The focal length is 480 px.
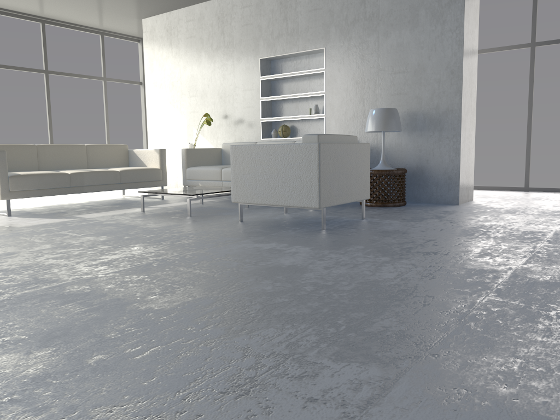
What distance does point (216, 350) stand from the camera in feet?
4.38

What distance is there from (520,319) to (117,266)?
1762 mm

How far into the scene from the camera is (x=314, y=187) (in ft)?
10.7

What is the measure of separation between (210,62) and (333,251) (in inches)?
178

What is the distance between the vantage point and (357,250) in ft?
8.63

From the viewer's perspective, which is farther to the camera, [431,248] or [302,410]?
[431,248]

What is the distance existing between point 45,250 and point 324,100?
3544 mm

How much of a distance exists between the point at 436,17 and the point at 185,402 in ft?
14.9

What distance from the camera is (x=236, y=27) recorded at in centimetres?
609

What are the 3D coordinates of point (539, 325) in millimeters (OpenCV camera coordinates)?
(795, 354, 1485)

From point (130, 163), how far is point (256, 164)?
2992mm

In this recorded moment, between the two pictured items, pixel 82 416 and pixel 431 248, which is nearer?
pixel 82 416

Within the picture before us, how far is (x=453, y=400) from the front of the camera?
3.46 feet

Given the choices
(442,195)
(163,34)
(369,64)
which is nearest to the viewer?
(442,195)

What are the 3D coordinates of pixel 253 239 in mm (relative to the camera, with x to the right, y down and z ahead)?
(-164, 185, 3006)

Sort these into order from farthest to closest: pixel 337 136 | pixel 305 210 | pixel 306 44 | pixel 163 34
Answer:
1. pixel 163 34
2. pixel 306 44
3. pixel 305 210
4. pixel 337 136

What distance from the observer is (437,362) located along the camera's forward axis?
1.24 metres

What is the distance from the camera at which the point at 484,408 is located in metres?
1.02

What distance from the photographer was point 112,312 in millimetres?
1673

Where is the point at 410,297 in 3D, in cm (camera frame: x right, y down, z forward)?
(48, 32, 178)

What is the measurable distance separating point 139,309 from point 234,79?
4.93m

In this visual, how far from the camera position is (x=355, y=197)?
143 inches

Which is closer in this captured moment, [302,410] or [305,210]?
[302,410]
